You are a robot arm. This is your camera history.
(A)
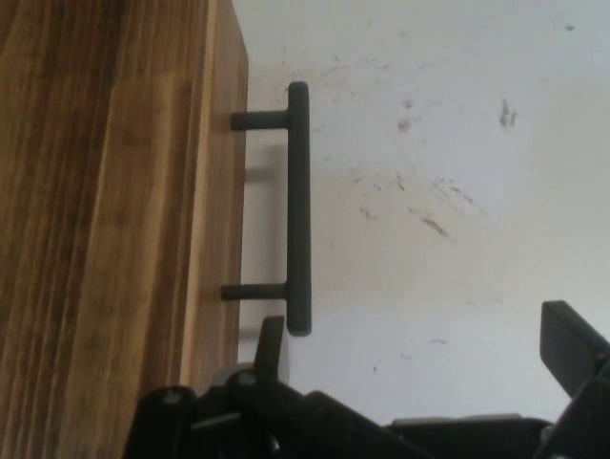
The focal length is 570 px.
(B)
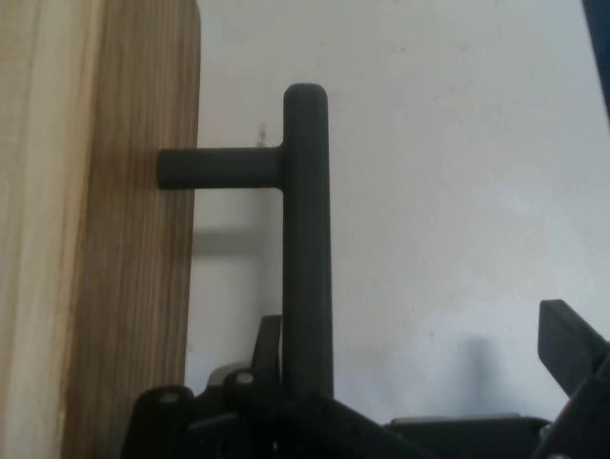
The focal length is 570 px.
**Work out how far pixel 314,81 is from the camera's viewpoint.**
273 millimetres

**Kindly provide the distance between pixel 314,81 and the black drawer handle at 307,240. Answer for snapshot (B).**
131 millimetres

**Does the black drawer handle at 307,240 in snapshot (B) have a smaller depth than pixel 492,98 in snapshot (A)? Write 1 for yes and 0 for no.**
1

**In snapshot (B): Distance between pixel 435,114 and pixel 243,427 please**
185 millimetres

